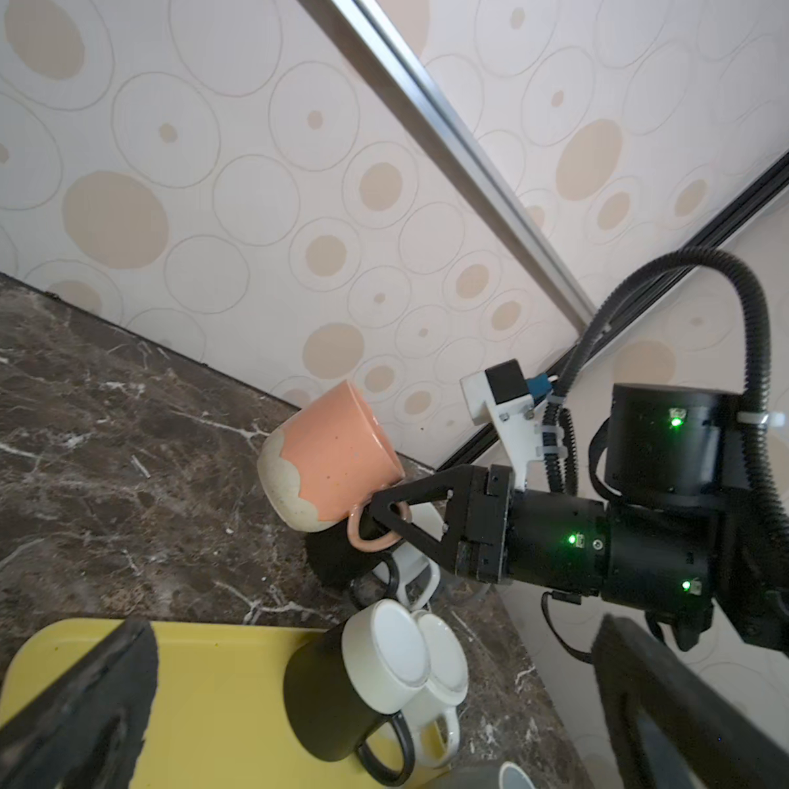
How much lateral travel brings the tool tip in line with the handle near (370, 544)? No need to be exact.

Left: 2 mm

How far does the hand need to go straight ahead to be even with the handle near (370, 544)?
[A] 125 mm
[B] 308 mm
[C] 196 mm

[C]

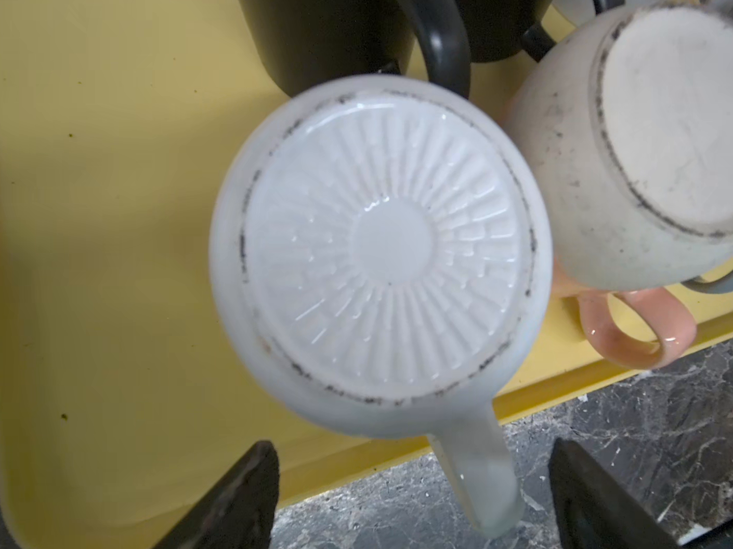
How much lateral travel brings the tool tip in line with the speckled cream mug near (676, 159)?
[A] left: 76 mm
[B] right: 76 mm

[B]

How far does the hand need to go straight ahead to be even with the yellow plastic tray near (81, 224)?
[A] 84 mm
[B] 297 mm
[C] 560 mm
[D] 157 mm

[A]

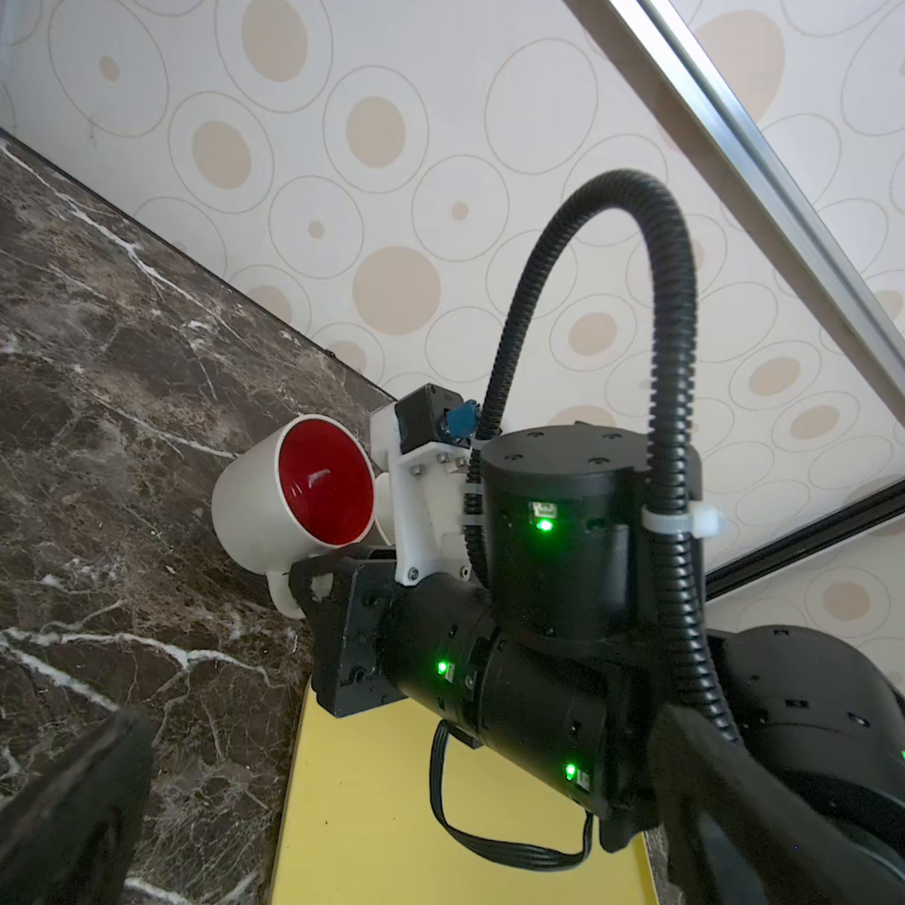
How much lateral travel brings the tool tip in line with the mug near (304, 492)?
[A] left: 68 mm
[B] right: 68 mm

[A]

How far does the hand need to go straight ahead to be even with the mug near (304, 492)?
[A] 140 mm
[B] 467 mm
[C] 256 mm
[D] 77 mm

[C]

